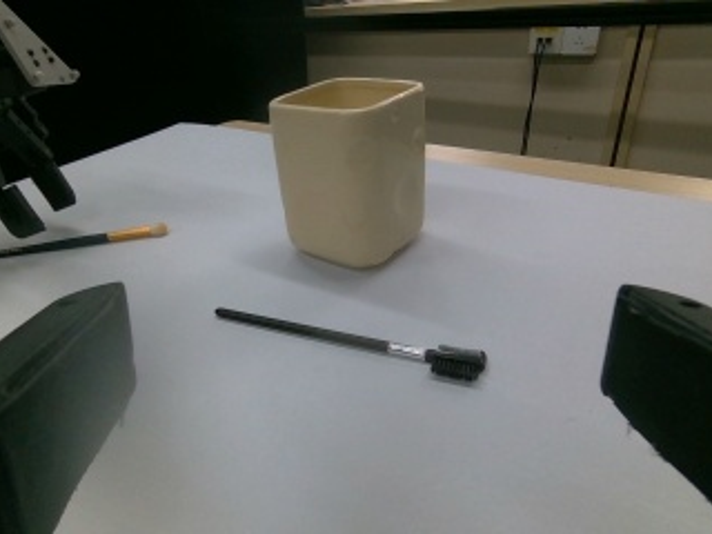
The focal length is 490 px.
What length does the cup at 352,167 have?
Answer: Roughly 0.136m.
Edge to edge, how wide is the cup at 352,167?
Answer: Roughly 0.097m.
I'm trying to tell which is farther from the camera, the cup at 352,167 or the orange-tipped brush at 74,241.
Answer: The orange-tipped brush.
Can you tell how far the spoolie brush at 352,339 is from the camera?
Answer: Roughly 0.268m.
